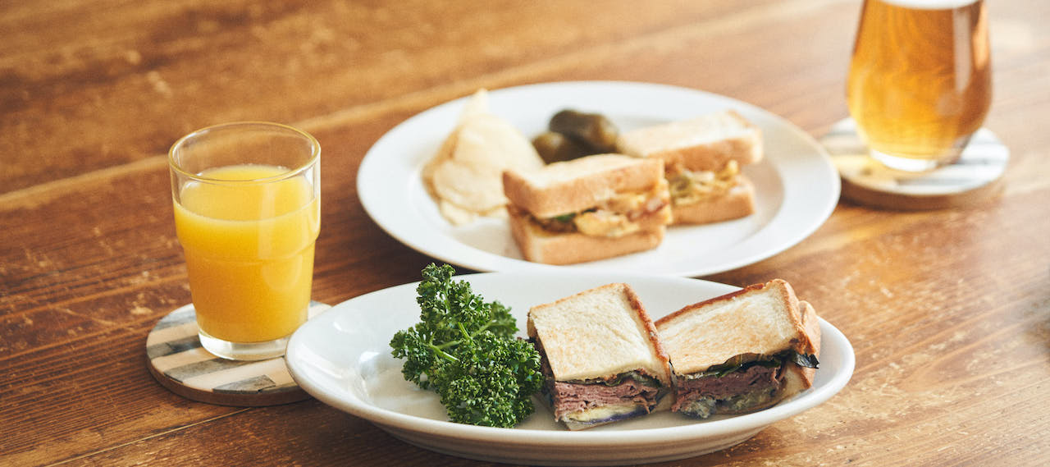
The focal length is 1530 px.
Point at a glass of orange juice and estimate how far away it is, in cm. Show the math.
Pixel: (248, 233)
Endpoints: (244, 121), (250, 359)
Size in pixels = √((250 − 244)² + (359 − 121)²) = 238 px
Real size ≈ 10.2 cm
Distance from the camera = focal length × real size ÷ size in pixels = 1530 × 10.2 ÷ 238 = 65.6 cm
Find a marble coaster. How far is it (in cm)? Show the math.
Pixel: (912, 185)
Endpoints: (835, 165), (1001, 177)
Size in pixels = √((1001 − 835)² + (177 − 165)²) = 166 px
Real size ≈ 8.9 cm
Distance from the camera = focal length × real size ÷ size in pixels = 1530 × 8.9 ÷ 166 = 82.0 cm
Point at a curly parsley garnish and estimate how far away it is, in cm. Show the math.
Pixel: (468, 354)
Endpoints: (416, 289), (521, 418)
Size in pixels = √((521 − 416)² + (418 − 289)²) = 166 px
Real size ≈ 6.7 cm
Distance from the camera = focal length × real size ÷ size in pixels = 1530 × 6.7 ÷ 166 = 61.8 cm
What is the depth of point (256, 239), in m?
0.647
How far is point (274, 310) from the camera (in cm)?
66.6
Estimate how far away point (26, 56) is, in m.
0.990
